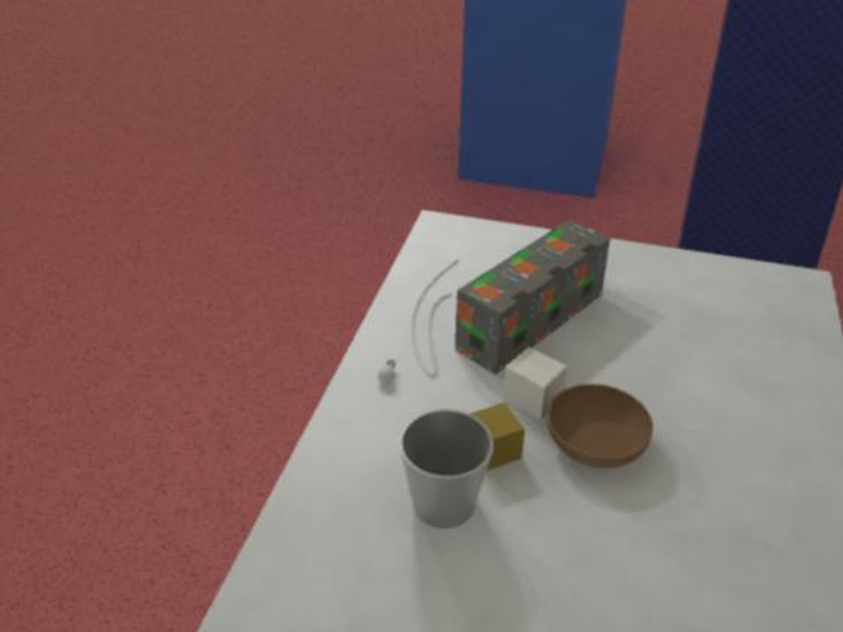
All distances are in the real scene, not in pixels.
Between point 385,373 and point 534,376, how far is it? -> approximately 176 mm
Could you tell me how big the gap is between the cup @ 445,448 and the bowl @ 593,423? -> approximately 95 mm
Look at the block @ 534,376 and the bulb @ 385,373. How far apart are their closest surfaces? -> approximately 128 mm
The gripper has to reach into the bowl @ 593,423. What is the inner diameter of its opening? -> approximately 109 mm
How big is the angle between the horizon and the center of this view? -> approximately 38°
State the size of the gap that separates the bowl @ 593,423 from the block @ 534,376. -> approximately 9 mm
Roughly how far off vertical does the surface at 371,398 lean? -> approximately 90°
